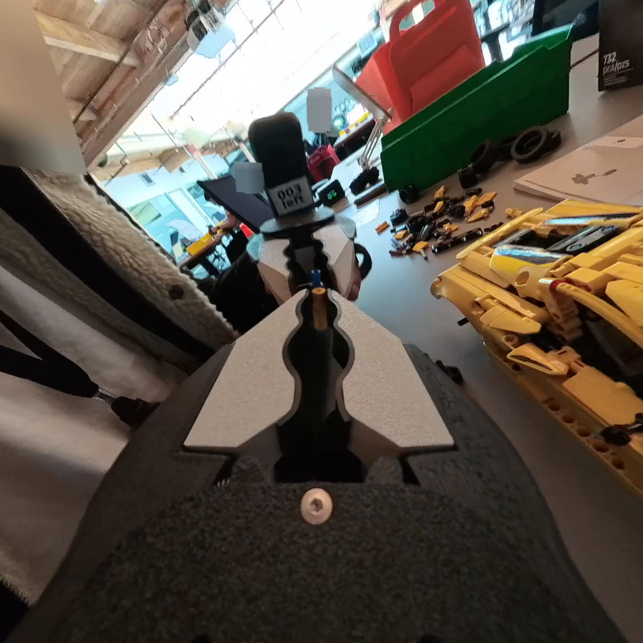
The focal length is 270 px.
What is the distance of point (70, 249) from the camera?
0.236 meters

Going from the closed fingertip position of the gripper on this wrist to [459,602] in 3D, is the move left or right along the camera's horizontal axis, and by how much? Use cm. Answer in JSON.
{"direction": "right", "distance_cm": 2.1}

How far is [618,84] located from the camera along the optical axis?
14.61 inches

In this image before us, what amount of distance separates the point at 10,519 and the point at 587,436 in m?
0.314

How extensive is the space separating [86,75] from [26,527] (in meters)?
5.957

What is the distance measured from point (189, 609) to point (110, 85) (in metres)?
6.244

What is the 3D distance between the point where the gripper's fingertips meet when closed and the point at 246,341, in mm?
65

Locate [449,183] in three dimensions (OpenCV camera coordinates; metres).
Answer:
(0.224, -0.242, 0.472)

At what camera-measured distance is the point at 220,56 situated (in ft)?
14.939

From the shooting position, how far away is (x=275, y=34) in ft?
15.121

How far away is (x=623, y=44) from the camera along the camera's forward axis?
34.6 cm

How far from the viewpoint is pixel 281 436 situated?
69 millimetres

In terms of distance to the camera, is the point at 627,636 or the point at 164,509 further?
the point at 627,636

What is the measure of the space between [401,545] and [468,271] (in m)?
0.195

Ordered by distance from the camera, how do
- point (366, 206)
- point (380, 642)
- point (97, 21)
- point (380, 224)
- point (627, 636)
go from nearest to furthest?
1. point (380, 642)
2. point (627, 636)
3. point (380, 224)
4. point (366, 206)
5. point (97, 21)

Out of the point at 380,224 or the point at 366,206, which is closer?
the point at 380,224

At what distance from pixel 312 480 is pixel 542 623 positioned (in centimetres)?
17.2

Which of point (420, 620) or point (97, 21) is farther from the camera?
point (97, 21)

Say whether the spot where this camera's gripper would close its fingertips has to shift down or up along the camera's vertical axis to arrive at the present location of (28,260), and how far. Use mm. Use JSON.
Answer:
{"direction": "up", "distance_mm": 35}

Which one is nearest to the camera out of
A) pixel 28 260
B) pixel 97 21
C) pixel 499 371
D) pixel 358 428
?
pixel 358 428

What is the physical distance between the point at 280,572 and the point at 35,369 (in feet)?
0.872

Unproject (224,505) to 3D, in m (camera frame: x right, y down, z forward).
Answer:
(-0.018, 0.034, 0.050)

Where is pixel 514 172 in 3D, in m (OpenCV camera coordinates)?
(0.265, -0.204, 0.370)

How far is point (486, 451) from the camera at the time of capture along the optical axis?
0.205 feet

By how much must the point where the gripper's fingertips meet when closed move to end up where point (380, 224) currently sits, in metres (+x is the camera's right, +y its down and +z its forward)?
(0.109, -0.162, 0.340)

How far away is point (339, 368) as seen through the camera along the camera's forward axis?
0.274 m

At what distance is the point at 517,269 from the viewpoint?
155 mm
